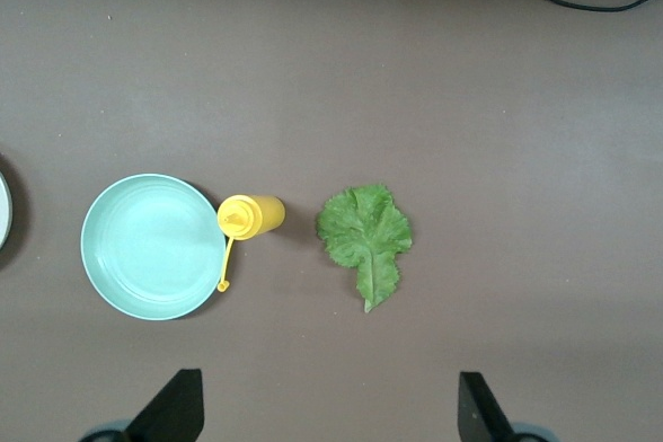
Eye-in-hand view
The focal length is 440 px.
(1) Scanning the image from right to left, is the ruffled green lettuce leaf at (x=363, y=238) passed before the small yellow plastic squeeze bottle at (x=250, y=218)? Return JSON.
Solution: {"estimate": "yes"}
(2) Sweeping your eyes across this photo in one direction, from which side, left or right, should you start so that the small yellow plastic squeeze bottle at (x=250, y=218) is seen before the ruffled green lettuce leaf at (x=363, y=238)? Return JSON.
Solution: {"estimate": "left"}
